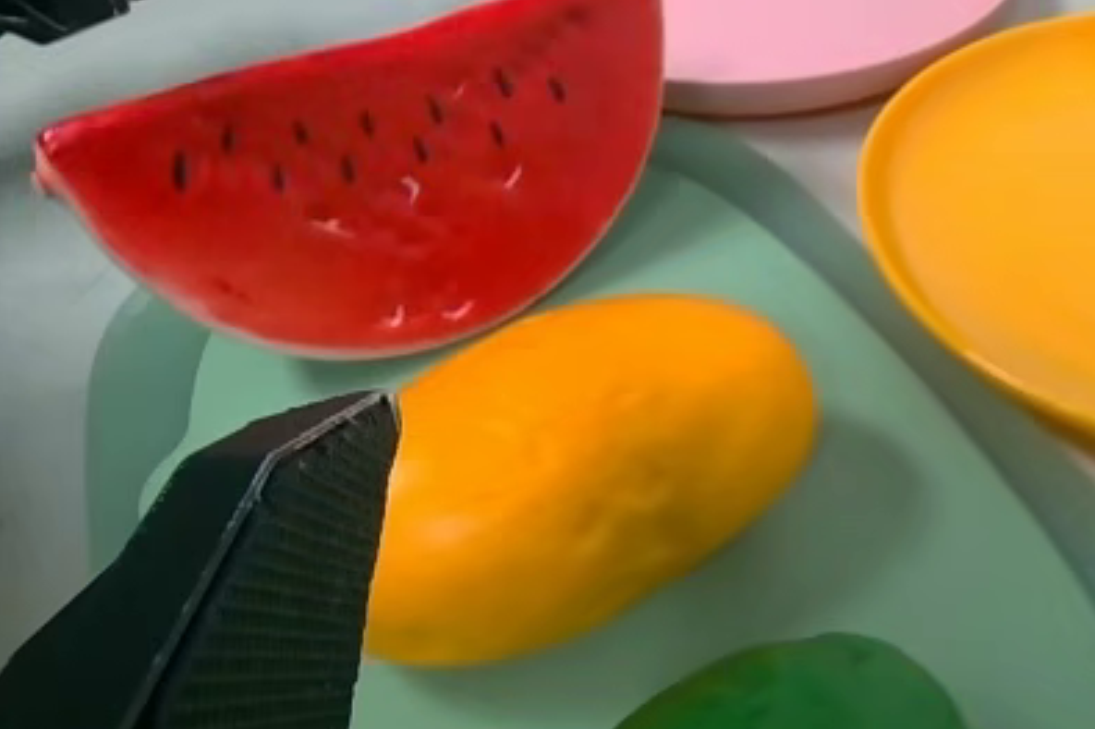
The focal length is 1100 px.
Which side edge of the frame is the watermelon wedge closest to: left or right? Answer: left
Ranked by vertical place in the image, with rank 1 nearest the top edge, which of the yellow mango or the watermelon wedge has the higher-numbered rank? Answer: the yellow mango
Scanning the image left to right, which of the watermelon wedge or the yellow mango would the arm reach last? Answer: the yellow mango
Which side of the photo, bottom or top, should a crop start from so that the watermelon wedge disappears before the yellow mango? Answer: top
